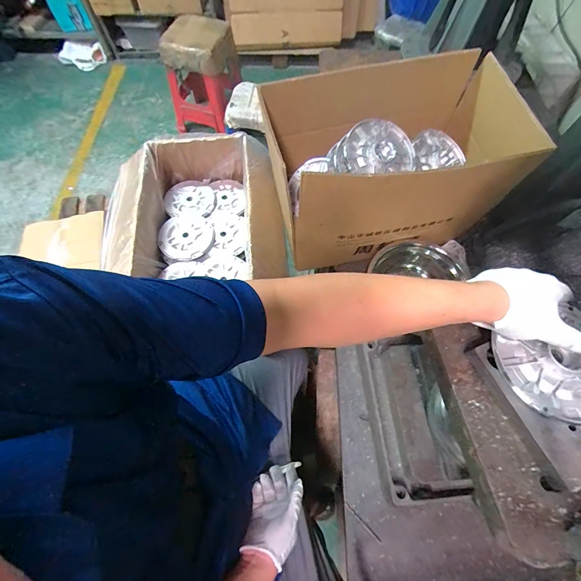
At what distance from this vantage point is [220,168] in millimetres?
869

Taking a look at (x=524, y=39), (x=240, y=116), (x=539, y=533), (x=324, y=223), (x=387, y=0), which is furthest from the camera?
(x=387, y=0)

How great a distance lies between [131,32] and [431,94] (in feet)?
7.965

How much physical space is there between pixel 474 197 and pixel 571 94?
101.2cm

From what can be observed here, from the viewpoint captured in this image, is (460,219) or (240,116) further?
(240,116)

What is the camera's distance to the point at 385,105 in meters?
0.690

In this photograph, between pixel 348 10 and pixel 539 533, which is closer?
pixel 539 533

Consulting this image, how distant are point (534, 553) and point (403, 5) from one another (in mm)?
2401

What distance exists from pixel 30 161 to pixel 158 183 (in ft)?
5.030

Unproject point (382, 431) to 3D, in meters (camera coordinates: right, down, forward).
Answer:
(0.170, 0.262, 0.579)

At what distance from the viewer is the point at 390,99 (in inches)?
26.81

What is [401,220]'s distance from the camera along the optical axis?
0.640m

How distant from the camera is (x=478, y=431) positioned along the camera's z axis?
339 mm

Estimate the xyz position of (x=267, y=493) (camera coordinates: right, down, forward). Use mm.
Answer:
(-40, 350, 538)

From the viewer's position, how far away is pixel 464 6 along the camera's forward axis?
0.644 meters

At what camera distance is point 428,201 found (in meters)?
0.594

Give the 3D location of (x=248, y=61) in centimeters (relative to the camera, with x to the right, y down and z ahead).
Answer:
(-26.6, -145.1, 197.1)

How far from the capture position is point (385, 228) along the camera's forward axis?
661mm

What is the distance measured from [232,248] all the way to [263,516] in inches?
22.36

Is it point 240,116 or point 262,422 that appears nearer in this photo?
point 262,422

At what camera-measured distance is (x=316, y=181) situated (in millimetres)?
516

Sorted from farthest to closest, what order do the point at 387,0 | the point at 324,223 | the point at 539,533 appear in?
the point at 387,0 > the point at 324,223 > the point at 539,533

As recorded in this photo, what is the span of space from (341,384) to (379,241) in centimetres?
33.1
